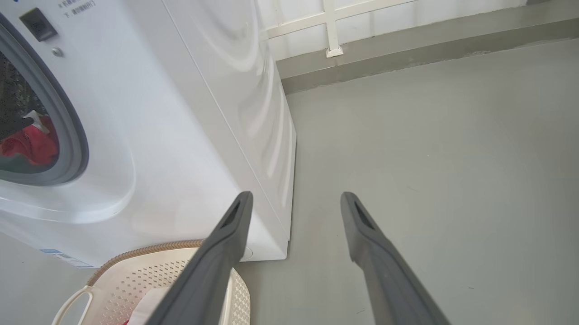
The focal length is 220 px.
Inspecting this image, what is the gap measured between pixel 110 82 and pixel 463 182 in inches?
21.15

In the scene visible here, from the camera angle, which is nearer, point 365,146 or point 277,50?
point 365,146

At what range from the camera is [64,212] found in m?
0.335

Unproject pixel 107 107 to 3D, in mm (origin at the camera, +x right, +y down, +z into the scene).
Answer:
(-161, -47, 193)

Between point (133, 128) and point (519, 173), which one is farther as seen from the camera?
point (519, 173)

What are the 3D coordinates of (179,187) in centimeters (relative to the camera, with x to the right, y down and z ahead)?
(-12.7, 3.2, 25.7)

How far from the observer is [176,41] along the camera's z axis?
0.585 feet

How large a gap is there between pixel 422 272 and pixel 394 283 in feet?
1.164

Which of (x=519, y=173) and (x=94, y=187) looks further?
(x=519, y=173)

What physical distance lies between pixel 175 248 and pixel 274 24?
2.457 ft

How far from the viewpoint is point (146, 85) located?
0.170 m

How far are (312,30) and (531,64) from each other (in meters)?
0.648

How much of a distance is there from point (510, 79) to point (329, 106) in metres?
0.471

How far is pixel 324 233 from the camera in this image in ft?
1.398

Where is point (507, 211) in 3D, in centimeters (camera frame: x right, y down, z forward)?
(36.3, 8.5, 35.4)

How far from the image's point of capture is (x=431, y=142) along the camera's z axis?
1.615 ft

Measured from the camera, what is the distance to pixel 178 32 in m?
0.182

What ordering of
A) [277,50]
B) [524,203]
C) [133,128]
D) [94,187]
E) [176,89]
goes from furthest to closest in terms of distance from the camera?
[277,50] → [524,203] → [94,187] → [133,128] → [176,89]

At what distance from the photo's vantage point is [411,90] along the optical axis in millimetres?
632

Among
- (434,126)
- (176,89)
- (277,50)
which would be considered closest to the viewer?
(176,89)

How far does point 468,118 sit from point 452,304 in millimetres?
409

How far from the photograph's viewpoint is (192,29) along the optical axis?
0.201 m

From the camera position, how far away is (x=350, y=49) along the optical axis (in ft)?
2.633
